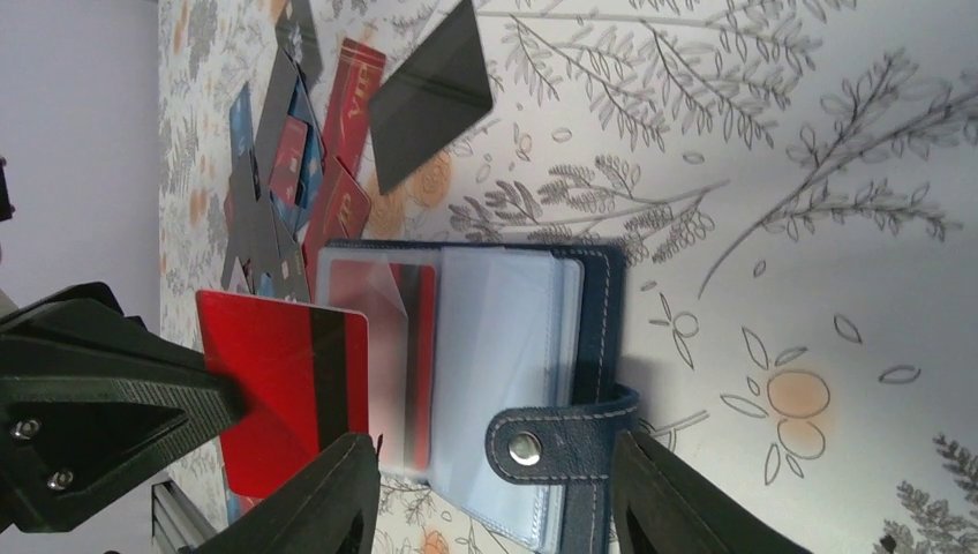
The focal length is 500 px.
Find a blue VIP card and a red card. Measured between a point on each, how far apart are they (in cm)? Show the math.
Blue VIP card: pixel (242, 132), depth ≈ 40.9 cm
Red card: pixel (283, 181), depth ≈ 33.7 cm
Difference across the image ≈ 8.5 cm
Depth difference = 40.9 - 33.7 = 7.2 cm
Distance = √(difference across the image² + depth difference²) = √(8.5² + 7.2²) = 11.1 cm
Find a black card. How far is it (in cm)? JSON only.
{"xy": [433, 98], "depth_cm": 21.4}
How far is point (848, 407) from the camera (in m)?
0.105
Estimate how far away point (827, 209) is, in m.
0.108
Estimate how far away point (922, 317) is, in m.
0.096
